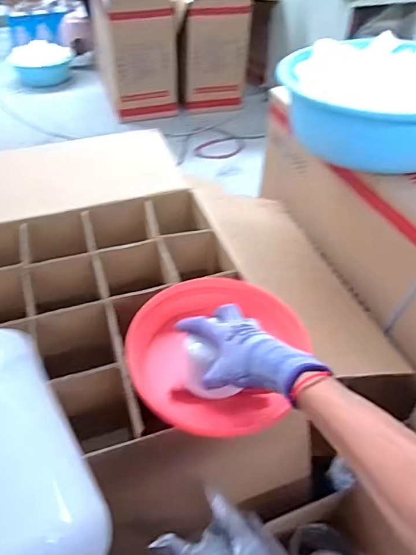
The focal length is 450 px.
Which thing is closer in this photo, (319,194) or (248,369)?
(248,369)

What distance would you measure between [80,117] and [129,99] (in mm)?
316

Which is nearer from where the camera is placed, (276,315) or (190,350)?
(190,350)

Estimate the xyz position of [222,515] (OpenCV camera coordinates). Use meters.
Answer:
(0.016, 0.269, 0.534)

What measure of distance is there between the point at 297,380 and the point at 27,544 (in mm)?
252

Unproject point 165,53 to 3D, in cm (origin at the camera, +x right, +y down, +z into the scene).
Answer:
(-20.2, -107.5, 209.0)

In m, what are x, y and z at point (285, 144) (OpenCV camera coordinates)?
(0.186, -0.320, 1.073)

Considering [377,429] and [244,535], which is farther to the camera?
[244,535]

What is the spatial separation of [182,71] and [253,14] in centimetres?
43.2

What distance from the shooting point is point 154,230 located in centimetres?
84.0

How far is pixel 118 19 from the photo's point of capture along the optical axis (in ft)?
6.34

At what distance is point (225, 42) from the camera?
2.15 m

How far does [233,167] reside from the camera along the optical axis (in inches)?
75.26

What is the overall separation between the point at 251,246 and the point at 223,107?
1.73m

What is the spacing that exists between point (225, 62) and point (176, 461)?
6.790ft

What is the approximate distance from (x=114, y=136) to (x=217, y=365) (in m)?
0.69

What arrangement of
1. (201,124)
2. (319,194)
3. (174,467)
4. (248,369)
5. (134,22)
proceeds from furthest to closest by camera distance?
(201,124), (134,22), (319,194), (174,467), (248,369)

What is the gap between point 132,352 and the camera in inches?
22.83

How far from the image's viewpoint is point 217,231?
0.81 m

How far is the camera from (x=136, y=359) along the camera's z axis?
58.5 cm

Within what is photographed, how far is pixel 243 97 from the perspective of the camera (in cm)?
232.7

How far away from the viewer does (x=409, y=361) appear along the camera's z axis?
2.504 feet

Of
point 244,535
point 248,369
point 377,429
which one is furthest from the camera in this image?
point 244,535
